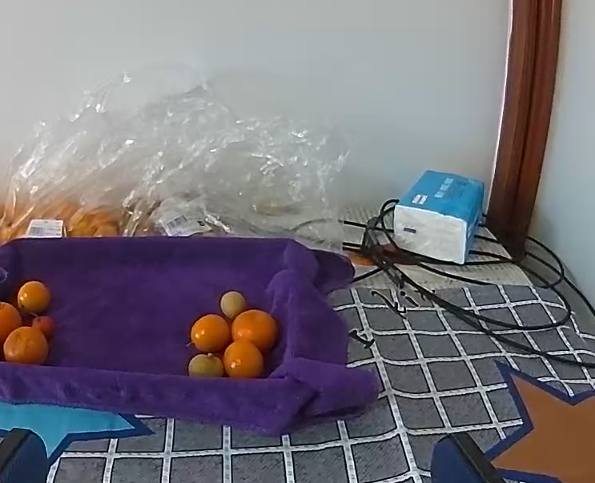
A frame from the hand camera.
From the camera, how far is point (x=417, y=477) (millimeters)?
That's 295 millimeters.
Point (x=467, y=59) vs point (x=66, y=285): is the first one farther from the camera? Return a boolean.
True
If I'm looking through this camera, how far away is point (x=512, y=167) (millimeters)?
669 millimeters.
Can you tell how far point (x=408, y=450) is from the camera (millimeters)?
It's 316 millimeters away.
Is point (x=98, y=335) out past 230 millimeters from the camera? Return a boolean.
True
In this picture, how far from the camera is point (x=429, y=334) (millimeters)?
Point (x=429, y=334) sits about 443 millimeters away.
